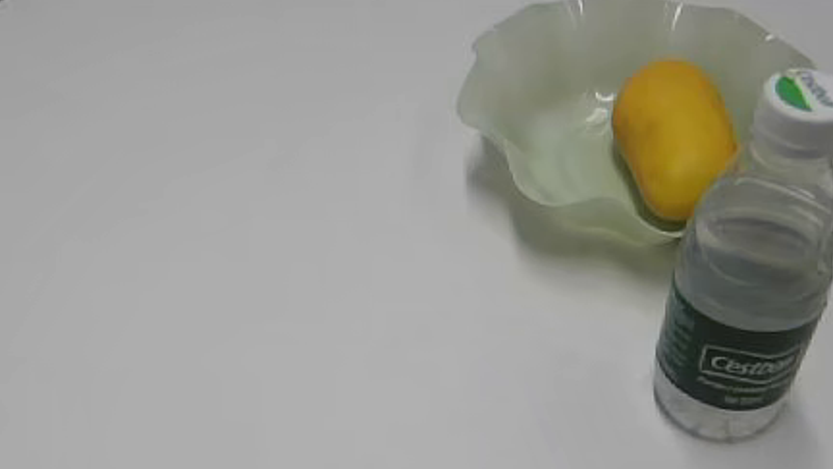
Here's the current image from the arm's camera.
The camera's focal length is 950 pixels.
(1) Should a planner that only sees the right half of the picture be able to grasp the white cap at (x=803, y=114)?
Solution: yes
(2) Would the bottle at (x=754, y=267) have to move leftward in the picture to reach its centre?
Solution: yes
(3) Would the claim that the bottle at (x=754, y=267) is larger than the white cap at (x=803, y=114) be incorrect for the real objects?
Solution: no
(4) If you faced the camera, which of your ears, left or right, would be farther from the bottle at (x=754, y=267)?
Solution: right
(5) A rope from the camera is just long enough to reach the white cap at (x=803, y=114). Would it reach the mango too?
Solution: no
